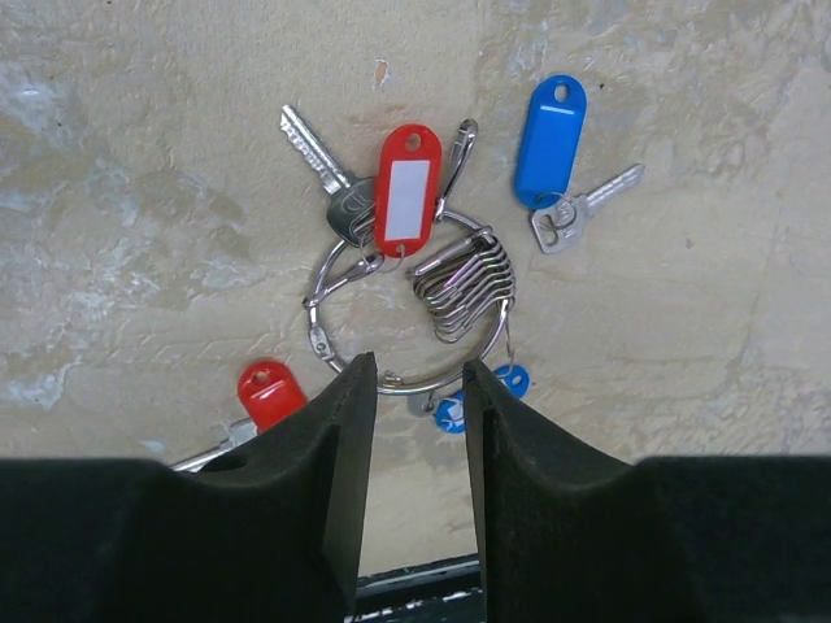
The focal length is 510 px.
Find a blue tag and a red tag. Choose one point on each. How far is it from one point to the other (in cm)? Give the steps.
Blue tag: at (558, 104), depth ~ 18.6 cm
Red tag: at (410, 152), depth ~ 17.2 cm
Difference in the image plane ~ 5.8 cm
Depth difference = 18.6 - 17.2 = 1.4 cm
Distance = sqrt(difference in the image plane**2 + depth difference**2) = sqrt(5.8**2 + 1.4**2) = 6.0 cm
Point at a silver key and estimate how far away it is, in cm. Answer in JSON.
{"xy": [351, 191], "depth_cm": 18.1}
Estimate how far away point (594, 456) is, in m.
0.079
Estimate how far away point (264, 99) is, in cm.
16.3
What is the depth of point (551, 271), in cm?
22.3
